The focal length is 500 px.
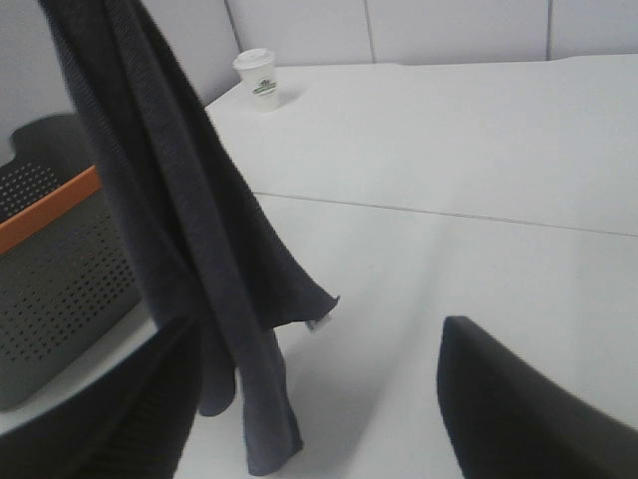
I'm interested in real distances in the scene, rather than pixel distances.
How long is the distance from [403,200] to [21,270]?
35.8 centimetres

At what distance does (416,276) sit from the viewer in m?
0.445

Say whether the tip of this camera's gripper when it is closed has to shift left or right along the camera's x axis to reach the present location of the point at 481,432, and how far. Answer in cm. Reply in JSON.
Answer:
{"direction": "right", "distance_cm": 3.1}

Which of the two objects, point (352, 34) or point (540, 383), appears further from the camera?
point (352, 34)

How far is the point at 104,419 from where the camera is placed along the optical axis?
0.243 ft

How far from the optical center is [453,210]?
51.0 centimetres

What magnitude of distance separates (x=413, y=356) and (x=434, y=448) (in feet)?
0.237

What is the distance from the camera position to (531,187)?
51.9cm

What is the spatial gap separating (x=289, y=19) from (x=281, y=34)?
0.109 ft

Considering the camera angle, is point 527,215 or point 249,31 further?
point 249,31

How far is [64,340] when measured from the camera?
424 millimetres

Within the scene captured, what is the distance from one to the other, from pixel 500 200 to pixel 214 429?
34.5cm

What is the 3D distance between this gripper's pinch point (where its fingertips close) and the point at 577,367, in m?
0.297

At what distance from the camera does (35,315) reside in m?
0.398

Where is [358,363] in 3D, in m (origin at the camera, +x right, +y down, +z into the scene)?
(0.030, 0.109, 0.385)

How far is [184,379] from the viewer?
107mm

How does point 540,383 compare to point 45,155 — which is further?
point 45,155

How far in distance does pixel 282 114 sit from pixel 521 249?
44.4 cm

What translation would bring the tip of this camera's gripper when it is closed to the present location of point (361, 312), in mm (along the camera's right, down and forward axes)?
(36, 46, 304)

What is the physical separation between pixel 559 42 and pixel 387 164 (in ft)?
1.165

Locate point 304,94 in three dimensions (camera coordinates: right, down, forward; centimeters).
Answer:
(-2.4, -21.0, 82.1)

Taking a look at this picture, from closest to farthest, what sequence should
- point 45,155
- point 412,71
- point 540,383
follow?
point 540,383 → point 45,155 → point 412,71

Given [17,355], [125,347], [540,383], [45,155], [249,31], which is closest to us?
[540,383]

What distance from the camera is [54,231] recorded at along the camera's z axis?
391mm

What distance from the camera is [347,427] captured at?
0.346 m

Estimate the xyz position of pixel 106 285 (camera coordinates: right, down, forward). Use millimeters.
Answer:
(-187, 56, 441)

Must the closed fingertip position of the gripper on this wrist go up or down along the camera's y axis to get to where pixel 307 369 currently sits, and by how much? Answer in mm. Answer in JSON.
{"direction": "down", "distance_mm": 84}
